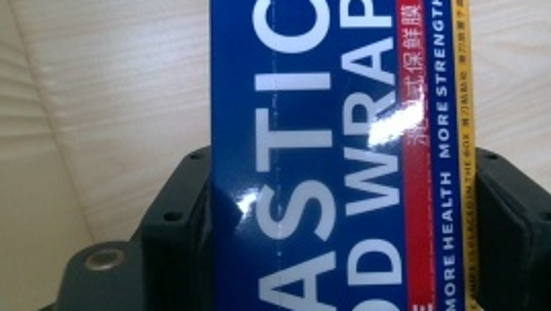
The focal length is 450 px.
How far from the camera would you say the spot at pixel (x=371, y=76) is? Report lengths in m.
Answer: 0.084 m
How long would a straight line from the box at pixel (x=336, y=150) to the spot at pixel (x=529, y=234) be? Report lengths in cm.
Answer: 3.5 cm
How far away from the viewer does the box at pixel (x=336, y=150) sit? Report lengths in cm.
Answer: 8.3 cm
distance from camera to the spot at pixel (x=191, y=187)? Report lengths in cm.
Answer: 8.4 cm
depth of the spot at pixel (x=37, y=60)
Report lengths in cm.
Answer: 25.0 cm
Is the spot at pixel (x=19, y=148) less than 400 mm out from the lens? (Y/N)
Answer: Y
